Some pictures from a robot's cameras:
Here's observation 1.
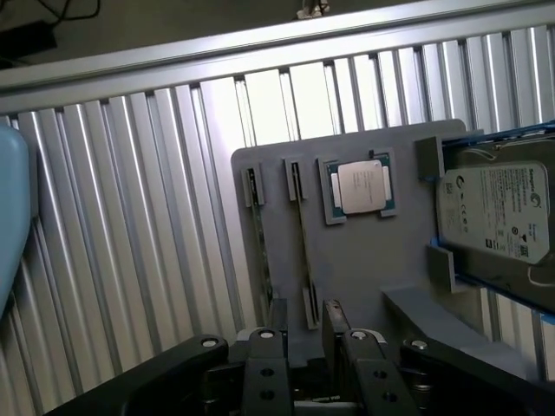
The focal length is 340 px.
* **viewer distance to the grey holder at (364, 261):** 30.6 cm
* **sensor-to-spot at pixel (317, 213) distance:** 30.1 cm
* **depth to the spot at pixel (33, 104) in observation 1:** 30.4 cm
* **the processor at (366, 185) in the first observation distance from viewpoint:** 28.6 cm
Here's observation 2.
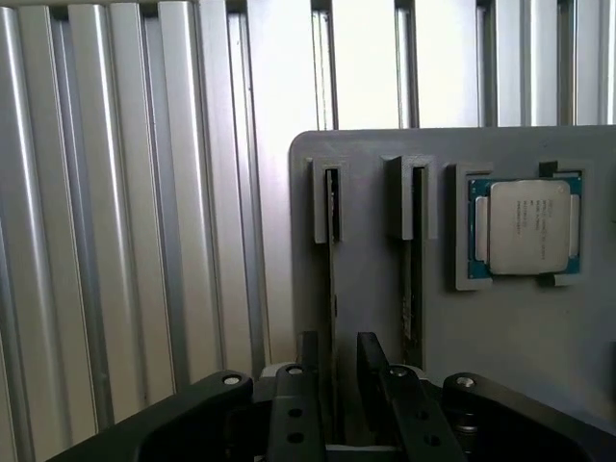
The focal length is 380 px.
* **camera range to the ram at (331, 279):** 16.1 cm
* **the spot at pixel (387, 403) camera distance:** 9.2 cm
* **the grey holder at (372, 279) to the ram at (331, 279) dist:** 2.9 cm
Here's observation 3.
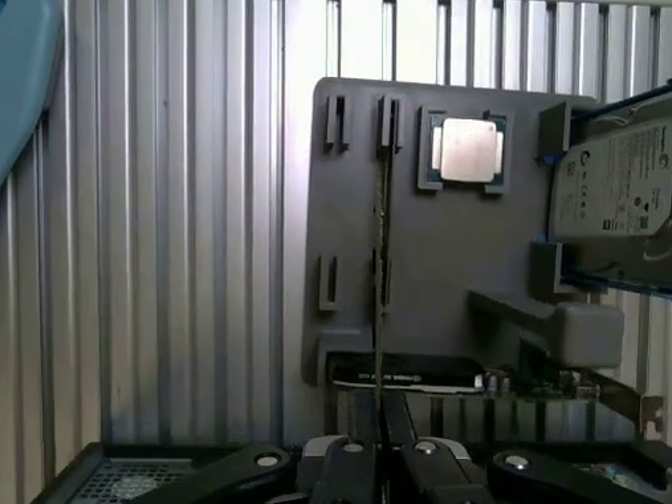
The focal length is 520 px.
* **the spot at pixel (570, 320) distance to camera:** 23.9 cm
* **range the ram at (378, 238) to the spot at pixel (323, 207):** 4.3 cm
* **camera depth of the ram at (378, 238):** 36.5 cm
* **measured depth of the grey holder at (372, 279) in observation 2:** 18.2 cm
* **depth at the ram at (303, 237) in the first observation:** 29.6 cm
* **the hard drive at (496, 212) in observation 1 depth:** 22.1 cm
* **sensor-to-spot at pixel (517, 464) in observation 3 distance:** 9.9 cm
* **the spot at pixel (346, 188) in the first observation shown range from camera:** 28.6 cm
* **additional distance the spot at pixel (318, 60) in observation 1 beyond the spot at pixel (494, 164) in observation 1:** 8.6 cm
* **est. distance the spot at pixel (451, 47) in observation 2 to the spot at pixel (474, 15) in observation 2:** 1.9 cm
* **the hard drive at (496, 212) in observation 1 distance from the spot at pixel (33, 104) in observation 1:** 38.5 cm
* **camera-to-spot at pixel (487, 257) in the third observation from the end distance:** 23.7 cm
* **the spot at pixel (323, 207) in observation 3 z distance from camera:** 36.5 cm
